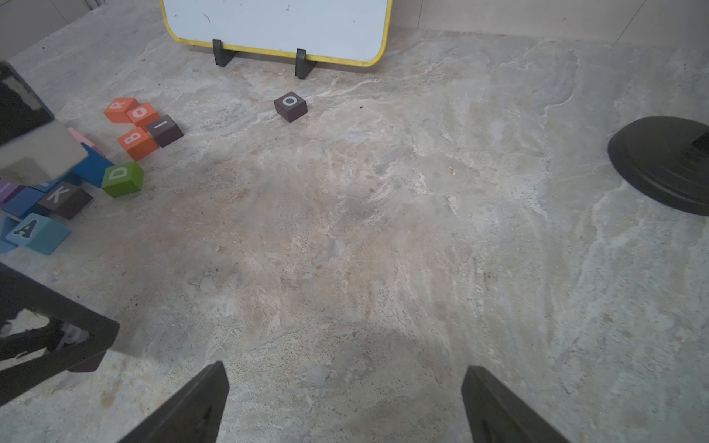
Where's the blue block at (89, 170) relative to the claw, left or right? Left, as far as I can tell.
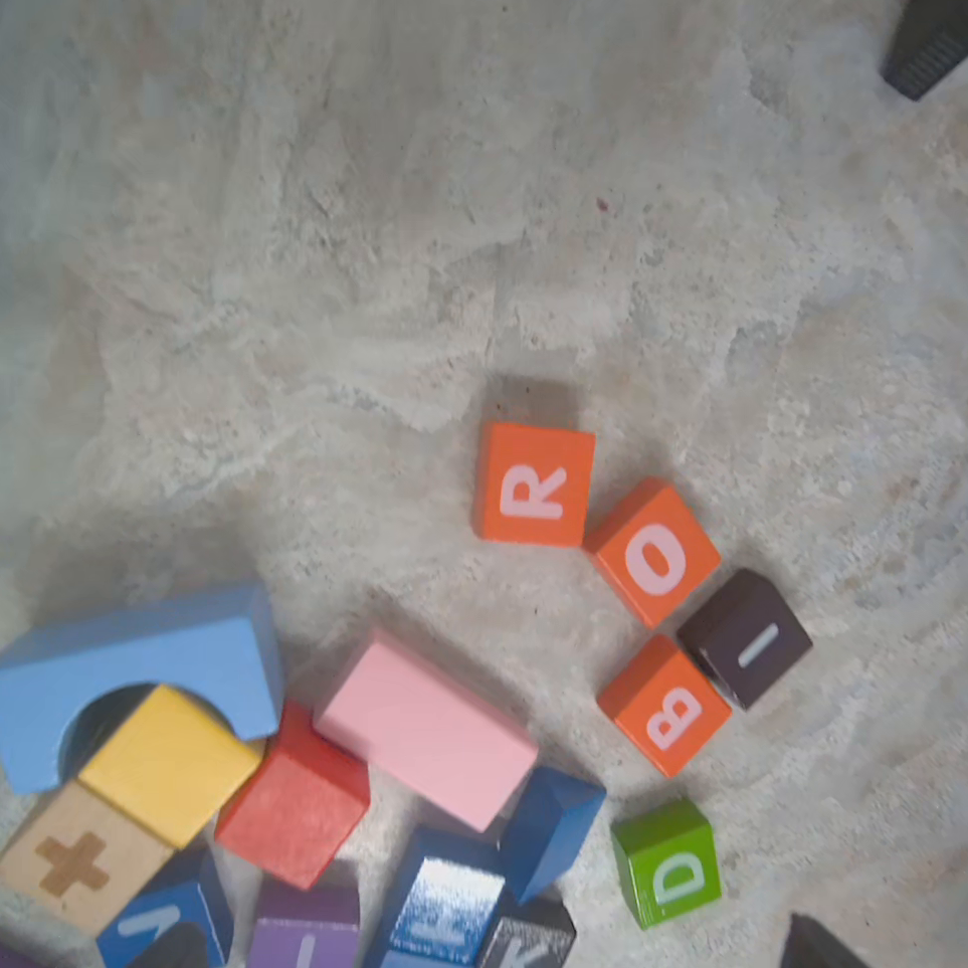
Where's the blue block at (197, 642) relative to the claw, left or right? Left, as far as I can tell.
